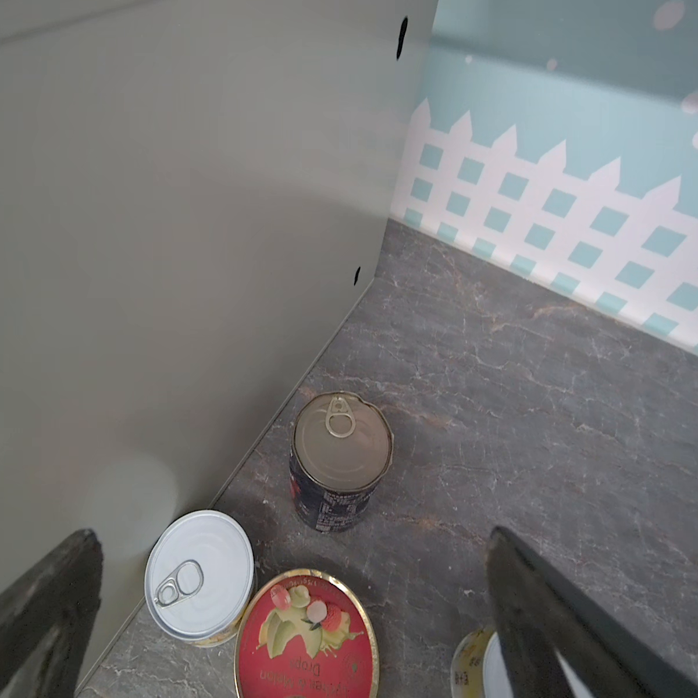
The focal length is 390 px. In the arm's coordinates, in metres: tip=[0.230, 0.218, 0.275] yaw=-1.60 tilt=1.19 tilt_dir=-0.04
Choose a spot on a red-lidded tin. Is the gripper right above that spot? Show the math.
Red-lidded tin: at (307, 652)
Spot straight below the gripper: (281, 651)
Offset right in the image ≈ 0.018 m
Offset up in the image ≈ -0.001 m
Image right, in the arm's axes = (cos(yaw), sin(yaw)) = (cos(-1.60), sin(-1.60)) = (-0.029, -1.000)
Image up, in the arm's axes = (-sin(yaw), cos(yaw)) = (1.000, -0.029)
Move = offset right · image right + offset up · image up = 0.018 · (-0.029, -1.000) + (-0.001) · (1.000, -0.029) = (-0.002, -0.018) m
Goal = tip + move = (0.230, 0.218) + (-0.002, -0.018) = (0.228, 0.200) m
Distance to move = √((-0.002)² + (-0.018)²) = 0.018 m
Lined up (within 0.02 m)? 0.018 < 0.02, so yes
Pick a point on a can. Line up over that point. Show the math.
Can: at (342, 447)
Spot straight below the gripper: (281, 651)
Offset right in the image ≈ 0.044 m
Offset up in the image ≈ 0.106 m
Image right, in the arm's axes = (cos(yaw), sin(yaw)) = (cos(-1.60), sin(-1.60)) = (-0.029, -1.000)
Image up, in the arm's axes = (-sin(yaw), cos(yaw)) = (1.000, -0.029)
Move = offset right · image right + offset up · image up = 0.044 · (-0.029, -1.000) + 0.106 · (1.000, -0.029) = (0.105, -0.047) m
Goal = tip + move = (0.230, 0.218) + (0.105, -0.047) = (0.335, 0.171) m
Distance to move = √(0.105² + (-0.047)²) = 0.115 m
Lined up already (within 0.02 m)? 0.115 ≥ 0.02, so no
